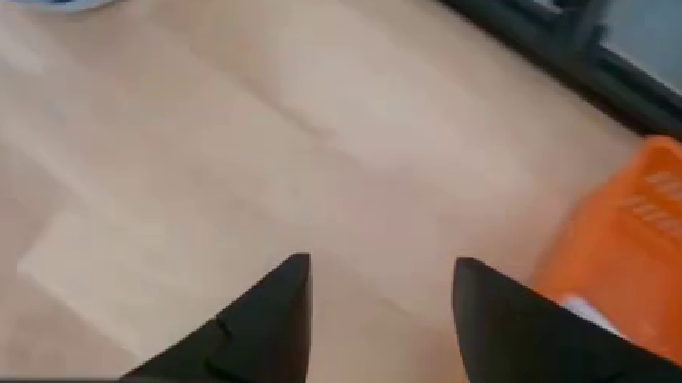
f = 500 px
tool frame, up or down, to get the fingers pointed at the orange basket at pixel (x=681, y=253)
Down.
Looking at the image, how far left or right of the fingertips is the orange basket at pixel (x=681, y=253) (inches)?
6.4 inches right.
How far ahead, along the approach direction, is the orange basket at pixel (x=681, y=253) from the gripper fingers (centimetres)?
13.2 centimetres.
